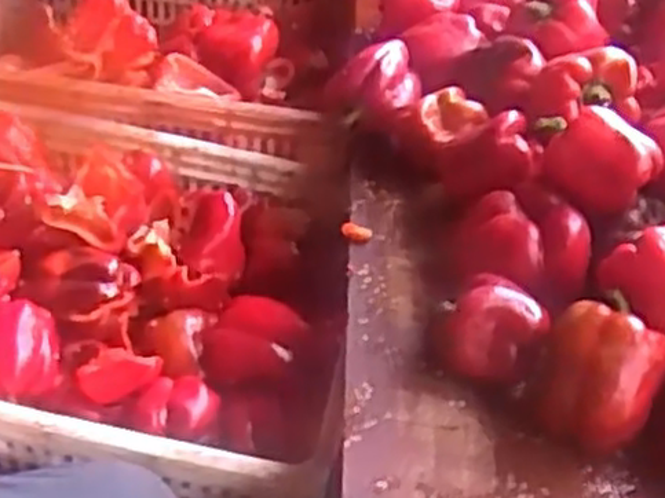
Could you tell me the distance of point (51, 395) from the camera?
2.469 feet

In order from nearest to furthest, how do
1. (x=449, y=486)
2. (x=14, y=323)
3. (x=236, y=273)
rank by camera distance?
(x=449, y=486), (x=14, y=323), (x=236, y=273)

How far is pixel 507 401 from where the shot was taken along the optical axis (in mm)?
666

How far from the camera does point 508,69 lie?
0.86 metres

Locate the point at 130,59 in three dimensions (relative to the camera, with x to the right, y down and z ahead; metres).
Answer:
(-0.234, -0.219, 1.081)

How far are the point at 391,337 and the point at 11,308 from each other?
317mm

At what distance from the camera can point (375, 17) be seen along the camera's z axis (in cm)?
106.6

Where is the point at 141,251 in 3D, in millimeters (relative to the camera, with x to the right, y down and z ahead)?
(-178, 2, 869)

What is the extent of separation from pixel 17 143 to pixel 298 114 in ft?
0.95

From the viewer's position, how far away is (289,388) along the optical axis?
0.77 m

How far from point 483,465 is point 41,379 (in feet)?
1.18

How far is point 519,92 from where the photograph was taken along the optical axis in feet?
2.77

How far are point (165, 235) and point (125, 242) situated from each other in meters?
0.04

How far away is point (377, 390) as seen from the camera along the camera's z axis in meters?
0.68

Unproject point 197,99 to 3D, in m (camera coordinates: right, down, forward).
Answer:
(-0.151, -0.167, 1.046)

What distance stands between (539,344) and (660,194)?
18.0 centimetres

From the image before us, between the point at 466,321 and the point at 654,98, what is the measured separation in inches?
12.12

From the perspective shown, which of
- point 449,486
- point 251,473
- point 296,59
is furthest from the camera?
point 296,59

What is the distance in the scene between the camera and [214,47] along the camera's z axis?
1.11 m

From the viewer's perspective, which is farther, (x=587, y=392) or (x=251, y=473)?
(x=251, y=473)

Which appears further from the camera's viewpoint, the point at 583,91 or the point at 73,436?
the point at 583,91

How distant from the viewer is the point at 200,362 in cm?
79.7

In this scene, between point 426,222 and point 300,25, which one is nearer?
point 426,222
